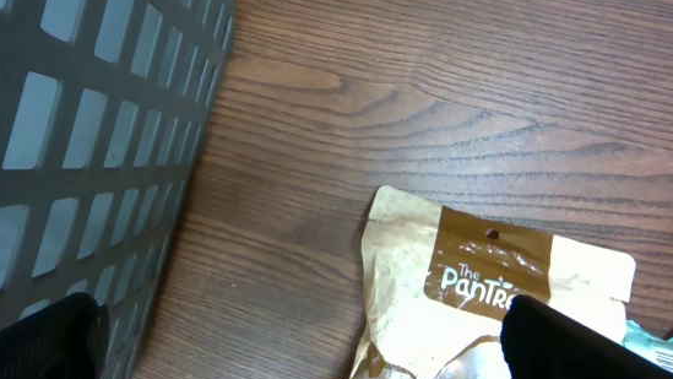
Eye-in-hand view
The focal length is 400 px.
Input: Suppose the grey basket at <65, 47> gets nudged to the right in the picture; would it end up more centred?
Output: yes
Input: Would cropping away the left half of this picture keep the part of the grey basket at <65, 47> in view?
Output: no
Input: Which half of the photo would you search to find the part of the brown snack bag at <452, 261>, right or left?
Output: right
